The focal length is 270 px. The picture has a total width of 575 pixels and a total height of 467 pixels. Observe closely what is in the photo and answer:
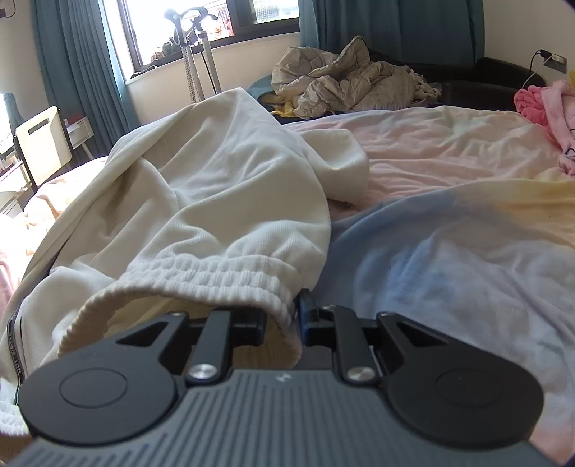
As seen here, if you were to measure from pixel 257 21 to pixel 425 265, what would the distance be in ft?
5.85

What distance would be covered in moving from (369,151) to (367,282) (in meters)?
0.26

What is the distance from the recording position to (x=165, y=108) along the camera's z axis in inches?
59.78

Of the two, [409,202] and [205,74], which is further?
[205,74]

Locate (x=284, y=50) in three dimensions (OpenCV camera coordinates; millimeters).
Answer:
(11, -1065, 1324)

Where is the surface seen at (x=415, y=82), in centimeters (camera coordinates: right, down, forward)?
(61.5, -68.5, 98.4)

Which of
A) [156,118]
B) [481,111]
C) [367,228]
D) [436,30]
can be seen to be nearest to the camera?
[367,228]

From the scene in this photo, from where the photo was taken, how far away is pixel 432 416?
0.04m

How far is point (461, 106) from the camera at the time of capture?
31.33 inches

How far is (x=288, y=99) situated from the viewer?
1.13 meters

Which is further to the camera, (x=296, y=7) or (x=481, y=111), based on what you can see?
(x=296, y=7)

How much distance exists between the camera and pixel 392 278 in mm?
207

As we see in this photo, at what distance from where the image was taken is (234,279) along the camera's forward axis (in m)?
0.11

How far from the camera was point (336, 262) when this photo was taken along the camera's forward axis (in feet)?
0.74

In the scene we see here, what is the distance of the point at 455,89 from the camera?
769 millimetres

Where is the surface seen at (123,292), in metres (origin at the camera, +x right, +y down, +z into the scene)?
(-0.071, 0.028, 0.103)

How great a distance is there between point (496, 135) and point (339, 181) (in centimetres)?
40.3

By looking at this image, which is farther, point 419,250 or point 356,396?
point 419,250

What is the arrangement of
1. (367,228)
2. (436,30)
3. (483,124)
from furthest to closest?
(436,30) > (483,124) > (367,228)

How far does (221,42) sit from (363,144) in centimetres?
147.2

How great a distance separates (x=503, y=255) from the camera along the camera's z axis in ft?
0.69

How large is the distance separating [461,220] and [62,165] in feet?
5.52

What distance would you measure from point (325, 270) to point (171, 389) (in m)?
0.18
